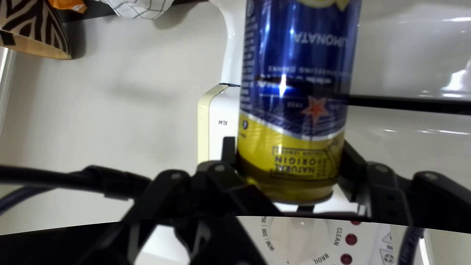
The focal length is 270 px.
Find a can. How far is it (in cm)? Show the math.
Location: (300, 39)
Opposite edges: (240, 96), (346, 103)
Size in the image = sqrt((346 - 240)**2 + (103 - 96)**2) = 106 px
Real size ~ 5.2 cm
Depth = focal length * real size / size in the image = 270 * 5.2 / 106 = 13.2 cm
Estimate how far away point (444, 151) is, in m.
0.244
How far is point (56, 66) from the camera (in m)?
0.956
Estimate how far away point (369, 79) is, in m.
0.300
